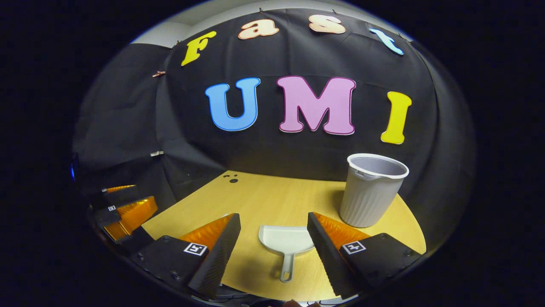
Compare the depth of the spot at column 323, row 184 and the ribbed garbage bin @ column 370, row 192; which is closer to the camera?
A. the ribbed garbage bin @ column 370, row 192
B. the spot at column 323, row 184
A. the ribbed garbage bin @ column 370, row 192
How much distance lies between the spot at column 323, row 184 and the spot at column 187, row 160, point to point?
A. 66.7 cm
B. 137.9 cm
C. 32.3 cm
A. 66.7 cm
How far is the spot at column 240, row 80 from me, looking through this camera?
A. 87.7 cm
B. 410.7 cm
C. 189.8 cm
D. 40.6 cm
D. 40.6 cm
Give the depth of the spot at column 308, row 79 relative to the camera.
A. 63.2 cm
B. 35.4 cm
B. 35.4 cm
